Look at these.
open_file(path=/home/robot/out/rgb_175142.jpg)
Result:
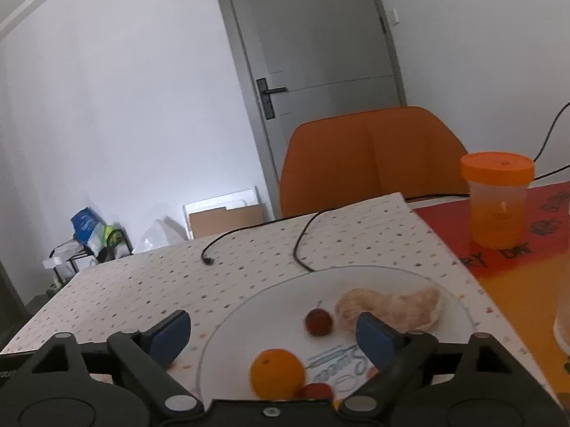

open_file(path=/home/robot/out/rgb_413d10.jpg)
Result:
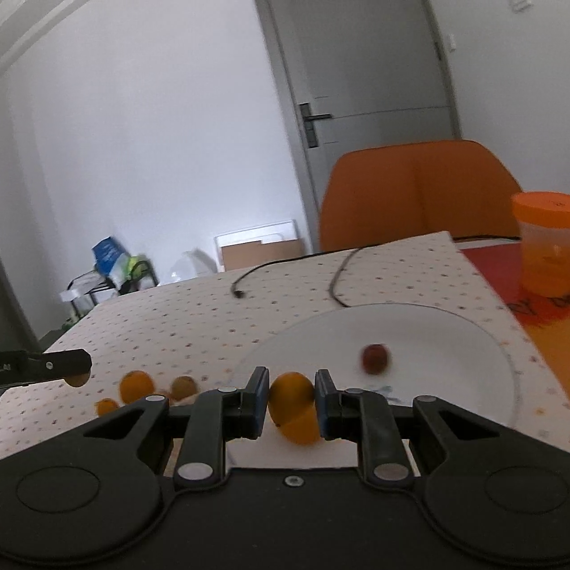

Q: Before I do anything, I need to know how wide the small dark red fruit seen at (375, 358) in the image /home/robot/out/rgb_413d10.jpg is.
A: 2.5 cm
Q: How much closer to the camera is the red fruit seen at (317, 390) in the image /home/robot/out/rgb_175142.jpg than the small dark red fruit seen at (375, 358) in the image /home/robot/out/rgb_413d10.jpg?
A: 7.2 cm
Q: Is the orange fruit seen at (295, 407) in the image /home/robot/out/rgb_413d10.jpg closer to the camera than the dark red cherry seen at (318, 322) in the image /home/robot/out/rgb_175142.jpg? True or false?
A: true
